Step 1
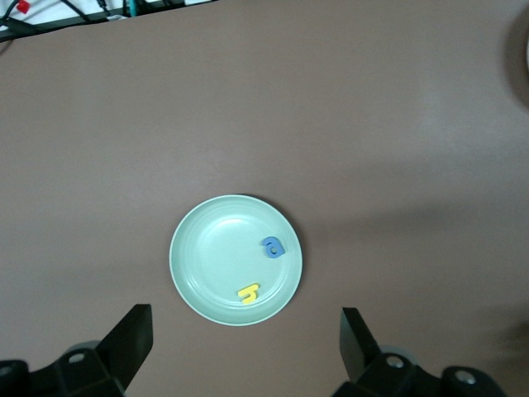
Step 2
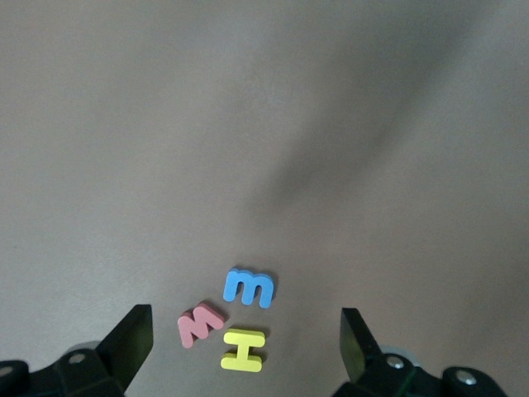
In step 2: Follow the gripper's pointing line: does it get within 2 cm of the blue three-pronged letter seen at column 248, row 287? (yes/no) Yes
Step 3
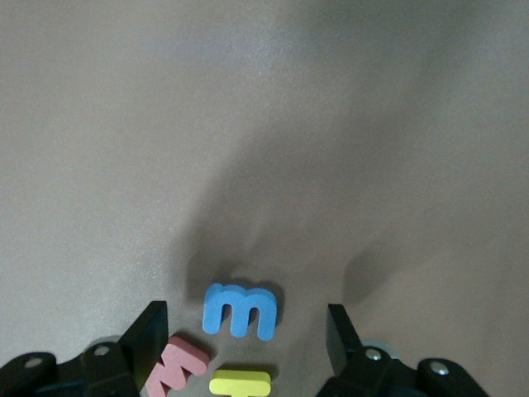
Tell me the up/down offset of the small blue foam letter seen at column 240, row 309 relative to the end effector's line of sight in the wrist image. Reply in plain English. In the wrist view, the vertical jog that puts the tool tip in line with the small blue foam letter seen at column 240, row 309 is 1.0 cm up.
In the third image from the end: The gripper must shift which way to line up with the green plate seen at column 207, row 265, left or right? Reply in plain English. With respect to the fingers, the green plate seen at column 207, row 265 is located on the left.
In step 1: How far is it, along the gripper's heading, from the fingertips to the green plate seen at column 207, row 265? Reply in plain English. Along the tool axis, the green plate seen at column 207, row 265 sits beyond the tool tip by 33.5 cm.
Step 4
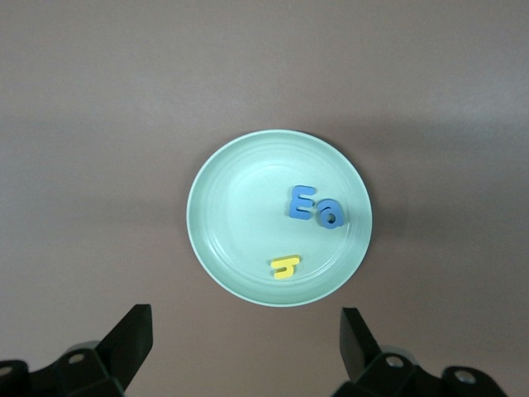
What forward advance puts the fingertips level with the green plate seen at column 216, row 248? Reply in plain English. The green plate seen at column 216, row 248 lies ahead of the gripper tips, along the gripper axis, by 21.4 cm.
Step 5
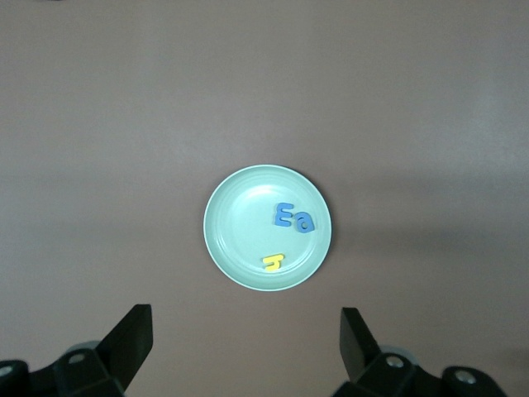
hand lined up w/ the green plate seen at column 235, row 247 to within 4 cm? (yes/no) No
